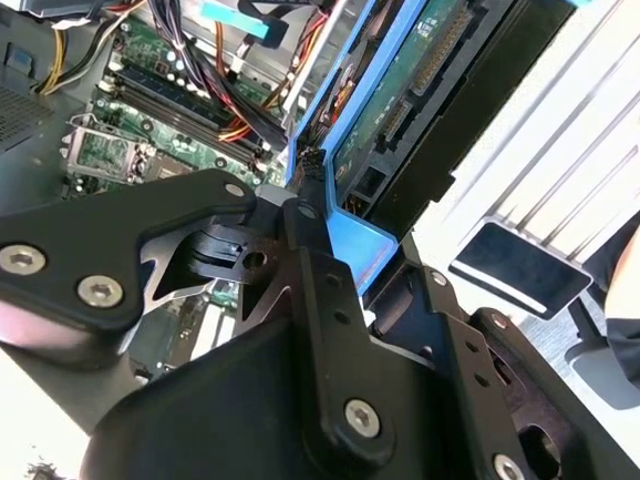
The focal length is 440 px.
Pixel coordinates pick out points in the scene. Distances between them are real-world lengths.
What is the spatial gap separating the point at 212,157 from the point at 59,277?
374mm

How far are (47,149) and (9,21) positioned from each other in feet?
0.38

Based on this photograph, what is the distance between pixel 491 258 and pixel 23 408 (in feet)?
1.60

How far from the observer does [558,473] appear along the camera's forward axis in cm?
8.7

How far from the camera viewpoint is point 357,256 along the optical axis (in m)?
0.13

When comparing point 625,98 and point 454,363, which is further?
point 625,98

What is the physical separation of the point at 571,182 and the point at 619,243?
183 mm

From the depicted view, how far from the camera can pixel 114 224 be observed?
0.08m

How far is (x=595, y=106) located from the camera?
0.42 metres

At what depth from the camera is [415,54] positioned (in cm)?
11.5

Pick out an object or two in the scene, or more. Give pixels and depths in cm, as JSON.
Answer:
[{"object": "disk", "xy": [404, 94], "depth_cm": 11.6}]

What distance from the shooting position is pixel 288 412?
2.56 inches

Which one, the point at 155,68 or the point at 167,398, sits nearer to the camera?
the point at 167,398

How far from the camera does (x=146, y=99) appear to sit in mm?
379

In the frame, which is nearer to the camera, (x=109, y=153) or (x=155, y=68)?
(x=155, y=68)

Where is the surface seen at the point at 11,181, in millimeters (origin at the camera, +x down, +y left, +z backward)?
(-45, 236, -329)

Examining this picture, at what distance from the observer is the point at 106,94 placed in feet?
1.25

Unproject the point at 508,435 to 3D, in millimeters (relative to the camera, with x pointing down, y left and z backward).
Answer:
(33, -32, -74)
